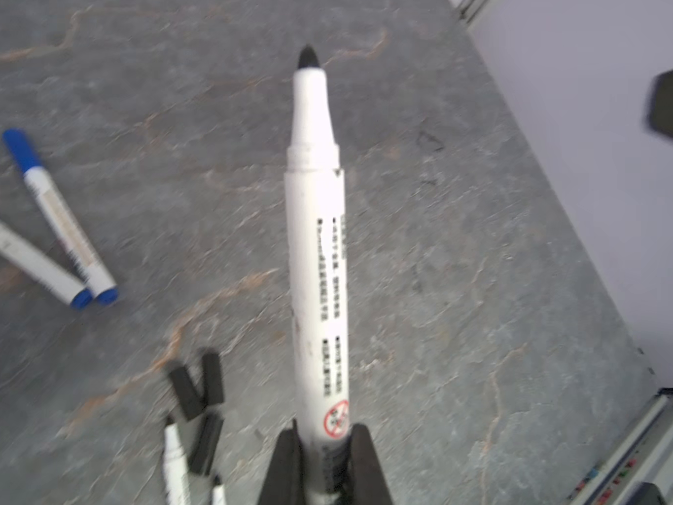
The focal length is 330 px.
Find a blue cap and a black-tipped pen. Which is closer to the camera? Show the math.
Blue cap: at (15, 137), depth ~ 24.2 cm
Black-tipped pen: at (307, 65), depth ~ 7.3 cm
Comparison: 7.3 < 24.2
Closer to the camera: black-tipped pen
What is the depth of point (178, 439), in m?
0.224
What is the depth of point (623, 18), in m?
0.487
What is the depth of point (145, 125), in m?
0.296
